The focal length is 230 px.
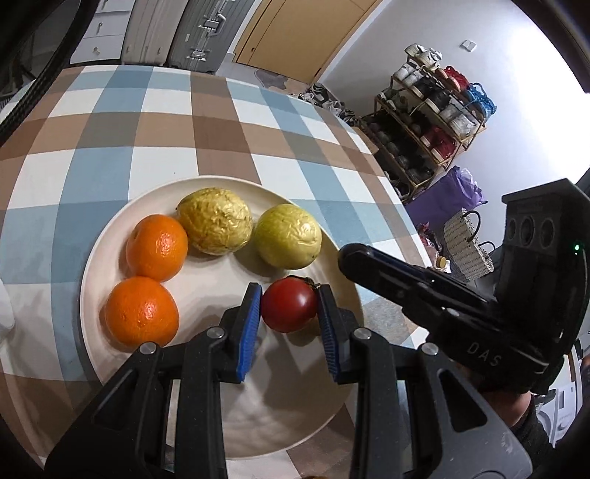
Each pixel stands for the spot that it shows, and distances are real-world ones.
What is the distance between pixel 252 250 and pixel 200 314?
0.255 ft

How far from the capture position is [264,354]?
0.520ft

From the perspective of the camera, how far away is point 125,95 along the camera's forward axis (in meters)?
0.218

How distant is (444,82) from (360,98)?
42.44 inches

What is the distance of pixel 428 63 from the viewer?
43.93 inches

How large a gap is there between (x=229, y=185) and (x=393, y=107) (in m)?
1.835

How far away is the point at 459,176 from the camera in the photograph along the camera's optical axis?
1.214m

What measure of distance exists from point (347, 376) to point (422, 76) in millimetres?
1940

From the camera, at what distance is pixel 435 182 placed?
1486mm

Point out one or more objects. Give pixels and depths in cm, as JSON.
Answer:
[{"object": "shoe rack", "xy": [434, 119], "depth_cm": 127.9}, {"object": "red tomato", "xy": [290, 308], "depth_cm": 12.0}, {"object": "cream plate", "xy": [110, 243], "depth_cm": 12.1}]

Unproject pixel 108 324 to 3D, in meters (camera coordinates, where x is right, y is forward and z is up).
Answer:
(-0.102, 0.090, -0.053)

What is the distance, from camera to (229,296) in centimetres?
17.3

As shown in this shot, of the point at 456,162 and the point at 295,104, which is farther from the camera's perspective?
the point at 456,162

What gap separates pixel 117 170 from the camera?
17.2 centimetres

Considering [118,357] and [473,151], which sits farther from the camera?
[473,151]

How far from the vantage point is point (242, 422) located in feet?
0.387

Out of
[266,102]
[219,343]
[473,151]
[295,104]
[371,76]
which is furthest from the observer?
[371,76]

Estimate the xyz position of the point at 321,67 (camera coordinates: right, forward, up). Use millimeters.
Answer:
(395, 2223, 2004)
